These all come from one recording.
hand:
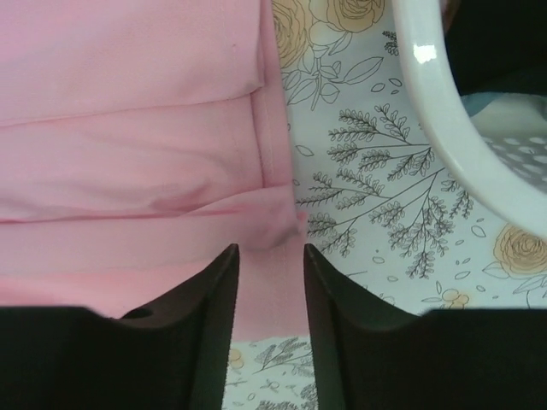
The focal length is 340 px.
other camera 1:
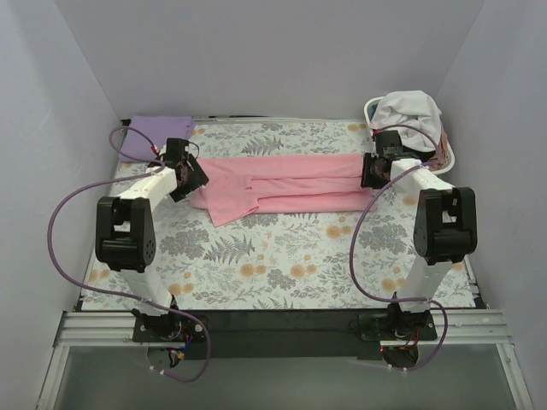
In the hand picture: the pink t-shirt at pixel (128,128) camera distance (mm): 175
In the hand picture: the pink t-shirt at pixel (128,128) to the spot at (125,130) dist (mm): 2
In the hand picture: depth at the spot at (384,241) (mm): 189
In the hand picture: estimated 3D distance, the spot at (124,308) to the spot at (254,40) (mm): 171
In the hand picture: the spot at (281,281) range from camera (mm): 193
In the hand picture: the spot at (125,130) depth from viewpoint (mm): 175
